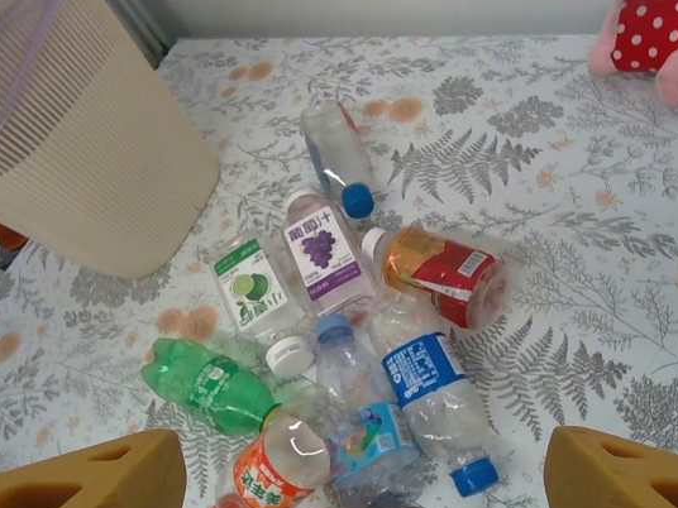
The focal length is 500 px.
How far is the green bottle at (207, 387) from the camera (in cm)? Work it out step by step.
True size ≈ 5.4 cm
Edges: (192, 414), (225, 357)
Apparent size = √((225 - 192)² + (414 - 357)²) = 66 px
Depth = focal length · true size / apparent size = 500 · 5.4 / 66 = 40.9 cm
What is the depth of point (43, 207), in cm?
46.7
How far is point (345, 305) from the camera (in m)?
0.440
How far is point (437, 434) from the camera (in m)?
0.356
